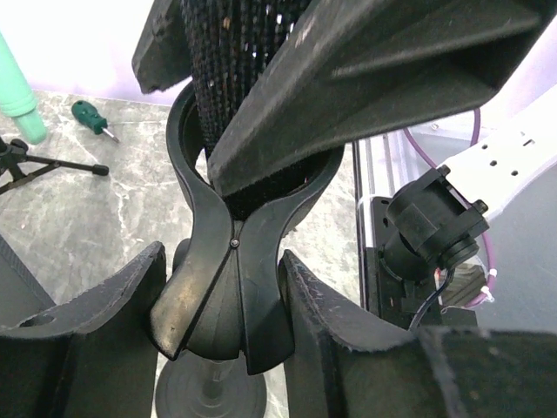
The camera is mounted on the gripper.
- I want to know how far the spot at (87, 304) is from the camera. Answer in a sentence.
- Looking through the camera, the spot at (87, 304) is about 84 mm away.
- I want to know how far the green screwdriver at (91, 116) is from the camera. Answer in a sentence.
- Looking through the camera, the green screwdriver at (91, 116) is about 548 mm away.
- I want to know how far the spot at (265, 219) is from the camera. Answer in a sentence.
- Looking through the camera, the spot at (265, 219) is about 115 mm away.
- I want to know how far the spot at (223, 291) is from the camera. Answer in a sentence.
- Looking through the camera, the spot at (223, 291) is about 108 mm away.
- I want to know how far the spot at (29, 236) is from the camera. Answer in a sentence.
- Looking through the camera, the spot at (29, 236) is about 444 mm away.
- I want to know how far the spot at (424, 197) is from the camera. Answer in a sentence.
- Looking through the camera, the spot at (424, 197) is about 374 mm away.
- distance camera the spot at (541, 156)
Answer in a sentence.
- The spot at (541, 156) lies at roughly 334 mm from the camera.
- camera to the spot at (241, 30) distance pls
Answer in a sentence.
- From the look of it, the spot at (241, 30) is 84 mm from the camera.
